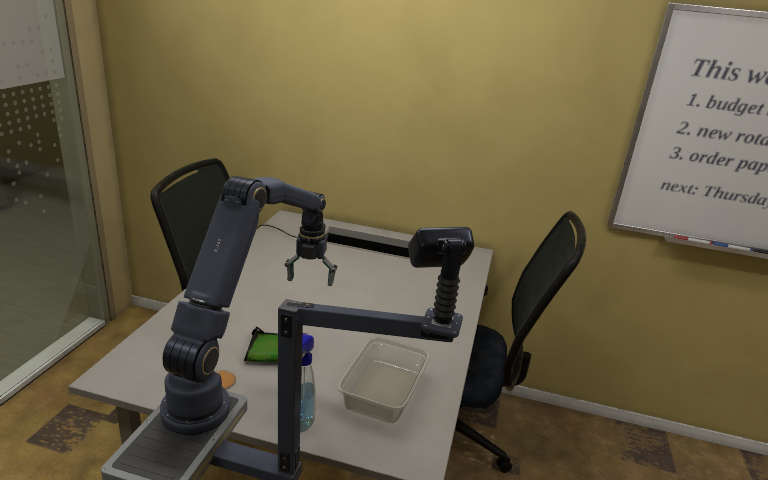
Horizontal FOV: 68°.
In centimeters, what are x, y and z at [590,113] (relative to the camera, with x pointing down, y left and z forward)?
(-48.5, -79.2, 216.6)

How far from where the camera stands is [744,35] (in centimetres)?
192.7

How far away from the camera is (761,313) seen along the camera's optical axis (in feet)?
7.545

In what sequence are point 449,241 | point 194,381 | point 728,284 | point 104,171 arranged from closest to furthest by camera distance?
point 449,241
point 194,381
point 728,284
point 104,171

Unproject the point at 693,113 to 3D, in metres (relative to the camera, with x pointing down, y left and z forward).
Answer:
(-0.462, -1.131, 2.063)

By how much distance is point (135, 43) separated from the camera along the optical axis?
2.549 m

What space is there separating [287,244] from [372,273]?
0.411 metres

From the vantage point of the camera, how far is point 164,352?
1.039 meters

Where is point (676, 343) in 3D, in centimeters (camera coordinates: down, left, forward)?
(44.9, -126.8, 244.6)

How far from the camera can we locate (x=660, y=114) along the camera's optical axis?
6.866 ft

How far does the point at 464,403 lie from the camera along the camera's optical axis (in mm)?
2062

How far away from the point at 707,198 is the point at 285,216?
1762mm

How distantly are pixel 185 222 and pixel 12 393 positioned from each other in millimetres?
1202

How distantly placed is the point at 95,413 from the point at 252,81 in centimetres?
158.8

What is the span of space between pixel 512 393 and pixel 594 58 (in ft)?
5.182

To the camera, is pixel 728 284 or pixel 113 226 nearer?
pixel 728 284

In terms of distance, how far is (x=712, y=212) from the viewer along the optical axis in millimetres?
2182

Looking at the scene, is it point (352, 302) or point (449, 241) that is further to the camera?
point (352, 302)

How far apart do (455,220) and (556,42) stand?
823 mm

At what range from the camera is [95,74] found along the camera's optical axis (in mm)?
2598

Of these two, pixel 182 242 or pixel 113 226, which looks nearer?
pixel 182 242

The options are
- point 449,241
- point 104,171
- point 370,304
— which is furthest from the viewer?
point 104,171

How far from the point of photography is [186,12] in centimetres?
242.7
